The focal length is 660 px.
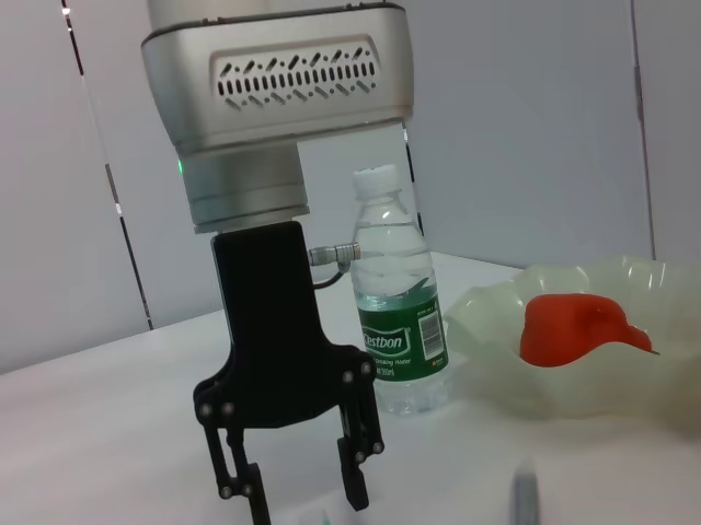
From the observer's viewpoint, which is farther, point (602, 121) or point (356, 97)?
point (602, 121)

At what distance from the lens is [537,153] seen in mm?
735

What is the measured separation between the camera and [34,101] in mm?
776

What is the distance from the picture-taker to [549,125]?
0.708m

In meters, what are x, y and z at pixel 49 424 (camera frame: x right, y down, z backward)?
(-0.272, 0.142, -0.592)

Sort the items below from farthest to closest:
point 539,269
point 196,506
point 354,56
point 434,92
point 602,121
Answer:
1. point 434,92
2. point 602,121
3. point 539,269
4. point 196,506
5. point 354,56

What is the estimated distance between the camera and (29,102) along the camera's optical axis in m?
0.774

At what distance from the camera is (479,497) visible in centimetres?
36.8

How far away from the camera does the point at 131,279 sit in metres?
0.848

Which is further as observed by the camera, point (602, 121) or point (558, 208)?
point (558, 208)

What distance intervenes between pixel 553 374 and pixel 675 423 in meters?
0.080

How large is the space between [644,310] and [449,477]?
0.246 metres

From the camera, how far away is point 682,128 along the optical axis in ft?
1.871

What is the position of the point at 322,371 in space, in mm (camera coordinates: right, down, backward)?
(-16, 49, -304)

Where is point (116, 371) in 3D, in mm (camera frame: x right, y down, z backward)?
(-255, 113, -705)

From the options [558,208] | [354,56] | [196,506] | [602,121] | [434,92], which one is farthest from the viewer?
[434,92]

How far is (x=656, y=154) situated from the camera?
23.67 inches

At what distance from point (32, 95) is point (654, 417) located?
725 mm

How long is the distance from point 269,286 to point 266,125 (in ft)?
0.236

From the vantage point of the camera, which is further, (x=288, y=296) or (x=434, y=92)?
(x=434, y=92)

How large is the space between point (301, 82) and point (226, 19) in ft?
0.118

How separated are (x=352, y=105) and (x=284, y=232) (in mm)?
63

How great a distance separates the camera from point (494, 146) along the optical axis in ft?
2.617
